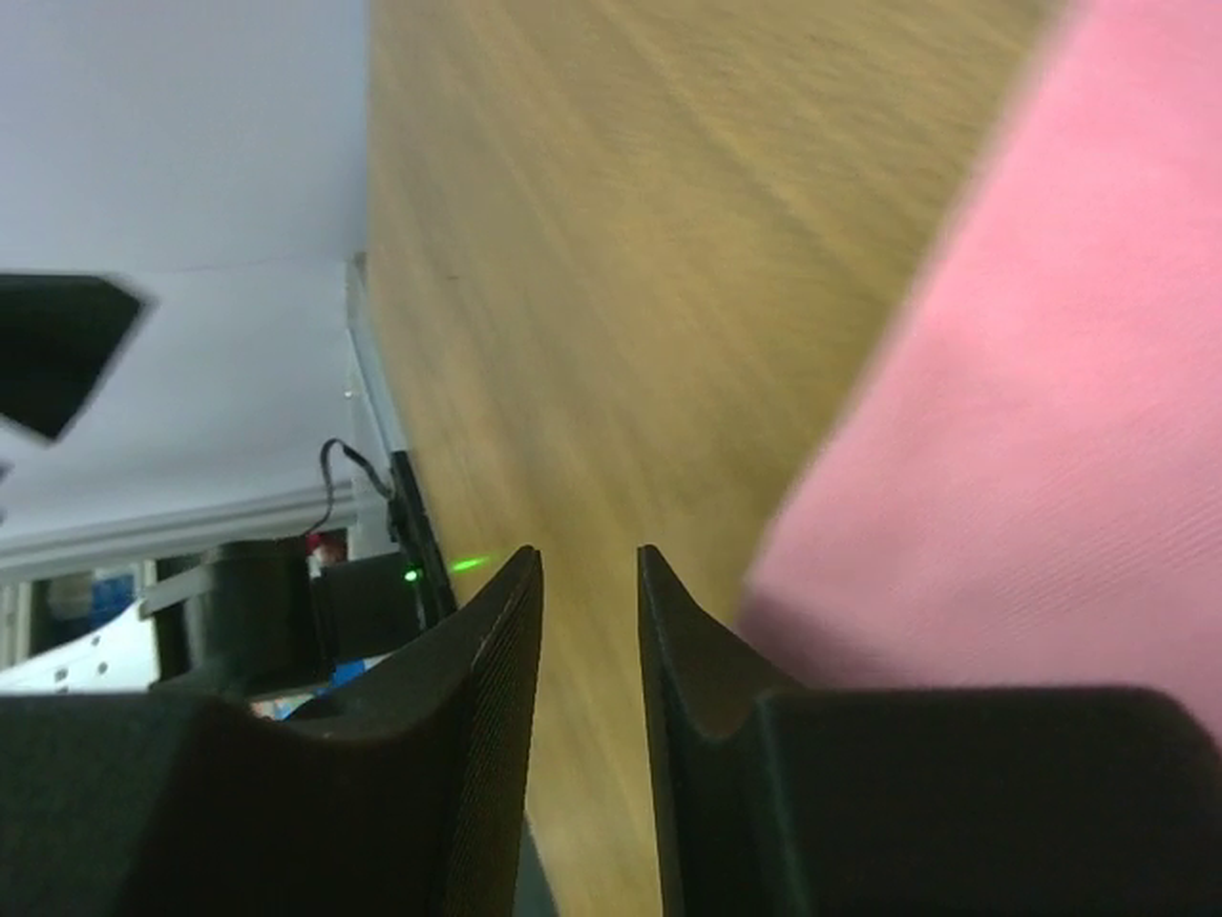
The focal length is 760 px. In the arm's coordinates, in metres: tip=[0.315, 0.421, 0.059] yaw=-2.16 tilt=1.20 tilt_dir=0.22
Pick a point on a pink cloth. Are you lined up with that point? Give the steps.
Pink cloth: at (902, 553)
Going straight down, the gripper lands at: (739, 535)
Gap right in the picture: about 0.063 m
Gap up in the picture: about 0.016 m, after correcting for the viewing angle (in raw pixels, the point is below the landing spot)
Picture right, in the arm's axes = (cos(yaw), sin(yaw)) = (cos(-2.16), sin(-2.16)) = (-0.556, -0.831)
Picture up, in the arm's axes = (-sin(yaw), cos(yaw)) = (0.831, -0.556)
Move = gap right * picture right + gap up * picture up = 0.063 * (-0.556, -0.831) + 0.016 * (0.831, -0.556) = (-0.022, -0.061) m
Target = tip + move = (0.315, 0.421) + (-0.022, -0.061) = (0.293, 0.360) m
Length of the move = sqrt((-0.022)^2 + (-0.061)^2) = 0.065 m
Lined up (within 0.02 m)? 0.065 >= 0.02, so no
